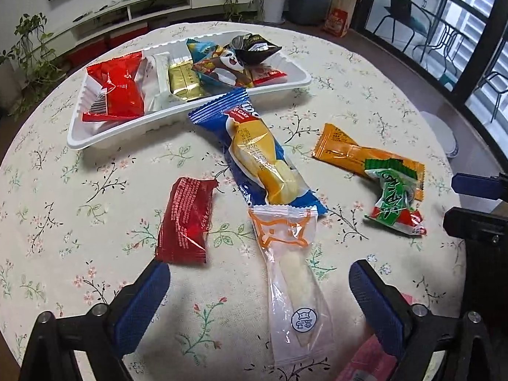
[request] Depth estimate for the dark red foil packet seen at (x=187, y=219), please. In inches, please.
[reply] 6.0 inches
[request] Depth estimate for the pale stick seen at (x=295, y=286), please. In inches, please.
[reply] 5.7 inches
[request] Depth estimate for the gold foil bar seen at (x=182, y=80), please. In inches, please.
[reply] 9.0 inches
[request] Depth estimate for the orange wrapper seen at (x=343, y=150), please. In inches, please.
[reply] 8.1 inches
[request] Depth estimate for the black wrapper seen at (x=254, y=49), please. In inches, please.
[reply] 8.9 inches
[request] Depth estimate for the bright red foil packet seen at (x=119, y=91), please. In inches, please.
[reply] 7.5 inches
